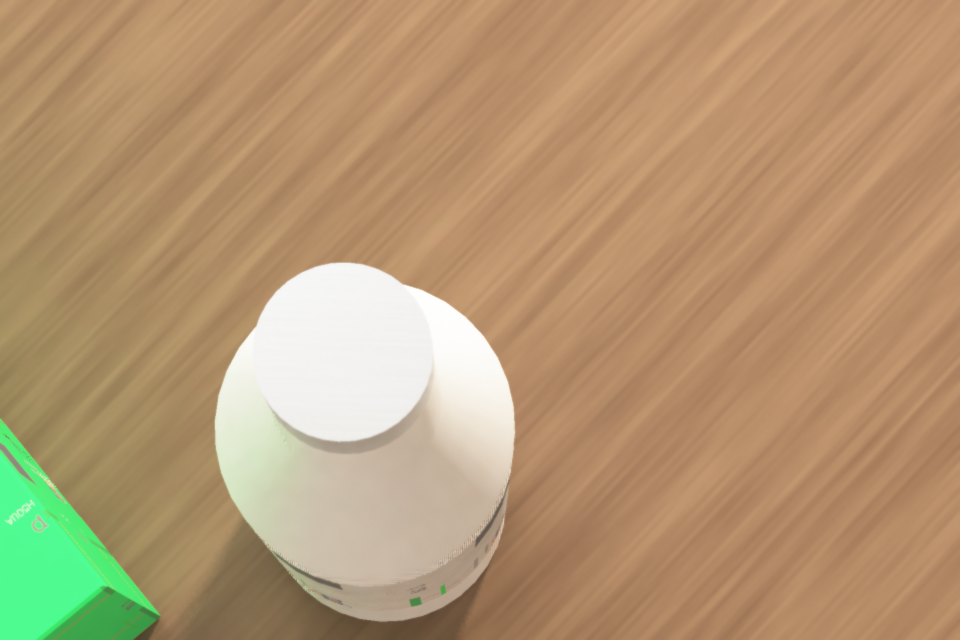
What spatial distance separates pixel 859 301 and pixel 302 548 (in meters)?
0.210

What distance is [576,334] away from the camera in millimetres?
678

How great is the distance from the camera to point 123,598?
59.7 centimetres

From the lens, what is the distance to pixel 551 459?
672 millimetres

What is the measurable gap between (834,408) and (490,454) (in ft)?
0.577

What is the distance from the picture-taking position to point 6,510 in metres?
0.569

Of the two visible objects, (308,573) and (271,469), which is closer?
(271,469)

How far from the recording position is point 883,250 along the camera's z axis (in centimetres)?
68.2

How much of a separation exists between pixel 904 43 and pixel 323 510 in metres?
0.256

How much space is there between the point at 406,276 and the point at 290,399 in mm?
241

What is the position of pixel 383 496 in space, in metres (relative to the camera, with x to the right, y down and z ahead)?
(-0.018, 0.033, 0.499)

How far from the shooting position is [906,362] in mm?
677

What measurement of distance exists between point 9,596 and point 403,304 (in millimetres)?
161

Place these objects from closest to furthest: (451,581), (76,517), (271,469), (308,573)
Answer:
(271,469) < (308,573) < (451,581) < (76,517)

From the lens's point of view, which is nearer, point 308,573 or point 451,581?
point 308,573

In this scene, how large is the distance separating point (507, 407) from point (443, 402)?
1.48 inches

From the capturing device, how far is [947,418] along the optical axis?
2.213 ft

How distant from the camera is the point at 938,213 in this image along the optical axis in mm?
684

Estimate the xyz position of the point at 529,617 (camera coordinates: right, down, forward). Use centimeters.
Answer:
(1.2, 7.4, 66.5)

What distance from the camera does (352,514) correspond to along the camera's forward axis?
0.504 metres

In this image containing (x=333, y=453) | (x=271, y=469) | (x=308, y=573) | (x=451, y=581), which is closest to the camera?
(x=333, y=453)

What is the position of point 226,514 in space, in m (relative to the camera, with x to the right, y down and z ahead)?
(-0.064, 0.049, 0.670)
